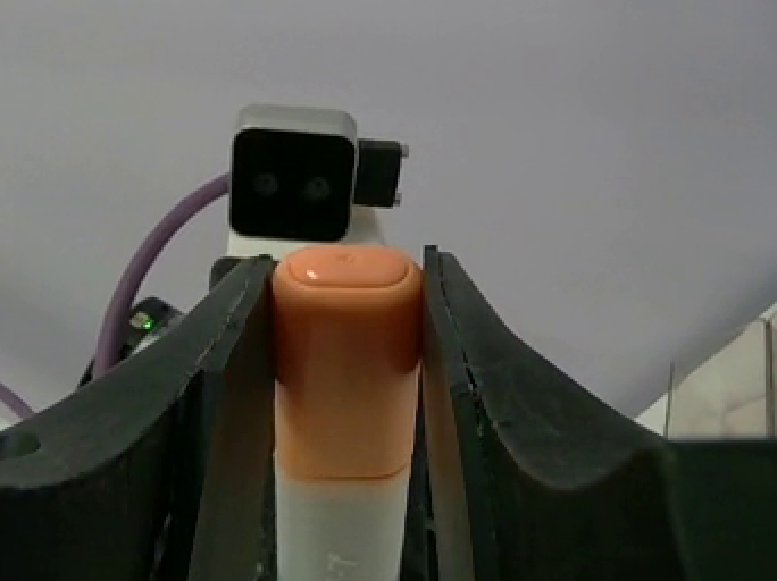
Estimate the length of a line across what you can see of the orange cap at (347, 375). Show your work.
True span ≈ 3.7 cm
Endpoints: (347, 246), (347, 477)
Span in the image = 477 - 246 = 231 px
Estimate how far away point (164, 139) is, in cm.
72.0
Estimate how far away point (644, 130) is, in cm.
74.8
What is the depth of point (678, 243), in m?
0.763
